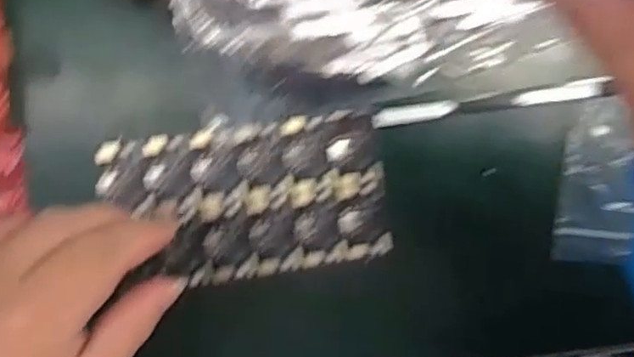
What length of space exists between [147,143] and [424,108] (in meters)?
0.136

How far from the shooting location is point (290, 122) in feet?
1.075

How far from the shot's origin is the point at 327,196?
33.3cm

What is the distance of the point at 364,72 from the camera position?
326 mm

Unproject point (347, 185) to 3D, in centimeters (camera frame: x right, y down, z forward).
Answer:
(1.5, 0.4, 33.4)

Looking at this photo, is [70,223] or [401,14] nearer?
[70,223]

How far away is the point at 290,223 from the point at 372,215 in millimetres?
41

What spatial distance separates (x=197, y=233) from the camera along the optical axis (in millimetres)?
326

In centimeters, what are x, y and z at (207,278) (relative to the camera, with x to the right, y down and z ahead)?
(-5.4, 4.9, 32.8)

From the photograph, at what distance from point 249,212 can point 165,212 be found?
4.0cm

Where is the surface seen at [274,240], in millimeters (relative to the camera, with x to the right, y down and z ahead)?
(-21, 30, 331)

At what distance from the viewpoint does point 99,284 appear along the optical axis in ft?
0.707

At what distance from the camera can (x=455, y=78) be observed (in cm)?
32.7

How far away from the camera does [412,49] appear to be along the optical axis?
12.87 inches

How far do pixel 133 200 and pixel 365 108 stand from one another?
12.1cm

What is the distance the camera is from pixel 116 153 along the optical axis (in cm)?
31.8

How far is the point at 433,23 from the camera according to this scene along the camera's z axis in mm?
325

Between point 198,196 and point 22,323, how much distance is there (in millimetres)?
134

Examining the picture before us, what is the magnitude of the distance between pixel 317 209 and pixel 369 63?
0.076 metres

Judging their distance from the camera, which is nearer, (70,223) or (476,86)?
(70,223)

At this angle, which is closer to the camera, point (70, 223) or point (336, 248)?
point (70, 223)
